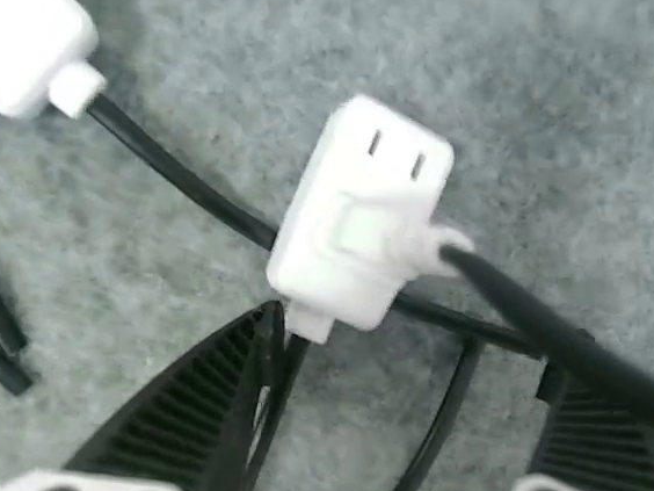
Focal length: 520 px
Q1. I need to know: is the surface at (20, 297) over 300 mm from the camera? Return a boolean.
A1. false

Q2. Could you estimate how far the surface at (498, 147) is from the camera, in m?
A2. 0.153 m

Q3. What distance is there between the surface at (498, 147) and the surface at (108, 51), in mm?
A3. 108 mm

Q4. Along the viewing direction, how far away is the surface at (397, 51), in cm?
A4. 14.4 cm

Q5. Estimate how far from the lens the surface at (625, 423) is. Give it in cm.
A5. 9.2 cm

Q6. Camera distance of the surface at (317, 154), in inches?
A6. 5.0 in

